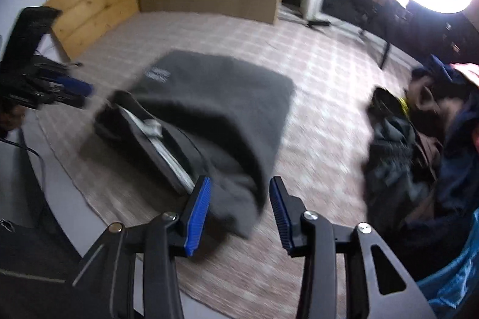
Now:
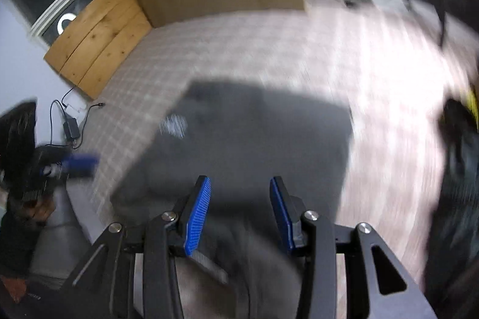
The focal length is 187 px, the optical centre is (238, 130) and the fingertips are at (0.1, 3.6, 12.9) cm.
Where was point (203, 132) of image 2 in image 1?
[182, 80]
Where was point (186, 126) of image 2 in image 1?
[168, 74]
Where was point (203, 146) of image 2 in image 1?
[183, 87]
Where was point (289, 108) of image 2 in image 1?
[252, 71]
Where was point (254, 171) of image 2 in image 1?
[223, 105]
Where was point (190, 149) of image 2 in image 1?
[171, 89]
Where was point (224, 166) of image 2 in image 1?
[199, 100]
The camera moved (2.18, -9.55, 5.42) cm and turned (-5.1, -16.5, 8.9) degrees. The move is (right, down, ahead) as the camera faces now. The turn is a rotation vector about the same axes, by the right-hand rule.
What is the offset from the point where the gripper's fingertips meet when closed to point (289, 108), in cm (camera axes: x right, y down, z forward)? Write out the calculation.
In image 1: (252, 71)
Lens distortion: small
With the camera's turn undone = (252, 71) rotated by (5.1, 16.5, -8.9) degrees = (298, 42)
Shift in y = 42 - 108 = -66 px
Pixels from centre = 42 - 130 = -88 px
Depth = (focal length * move down - pixels from centre * move ahead) / shift = (187 * (-9.55) - (-88) * 5.42) / (-66) = (-1785.85 - (-476.96)) / (-66) = -1308.89 / (-66) = 19.8 cm
Right of the camera ~ 5.6 cm
Down from the camera ~ -2.4 cm
From the fingertips = (right, down, depth) - fingertips = (5.6, -2.4, 19.8) - (0.1, 3.6, 12.9) = (5.5, -6.0, 6.9) cm
Between the fingers? no
